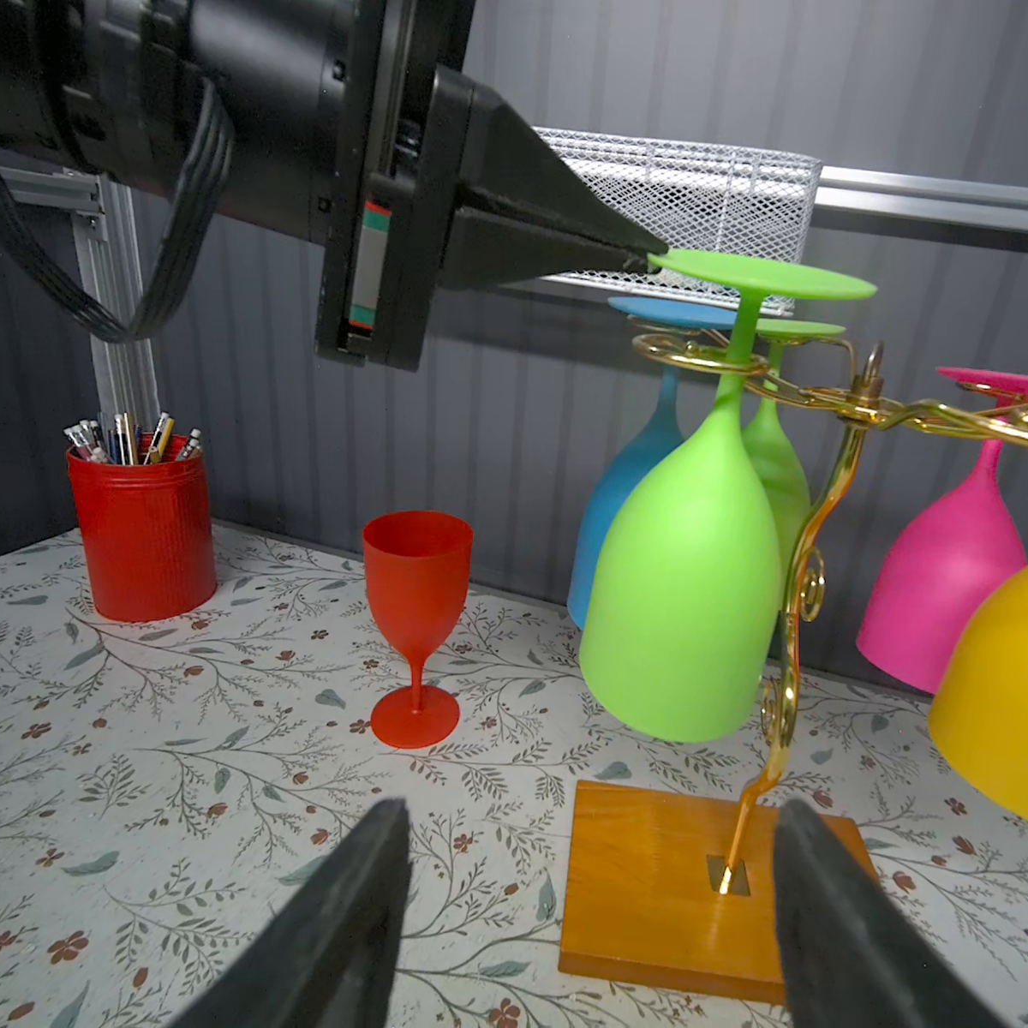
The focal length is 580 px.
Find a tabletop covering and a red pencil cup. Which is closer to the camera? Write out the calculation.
Tabletop covering: at (77, 790), depth ≈ 40.4 cm
Red pencil cup: at (140, 508), depth ≈ 54.0 cm
Comparison: 40.4 < 54.0
Answer: tabletop covering
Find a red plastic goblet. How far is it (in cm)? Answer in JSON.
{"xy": [437, 558], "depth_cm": 41.8}
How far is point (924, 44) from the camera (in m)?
0.482
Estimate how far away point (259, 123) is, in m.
0.132
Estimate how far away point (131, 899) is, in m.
0.344
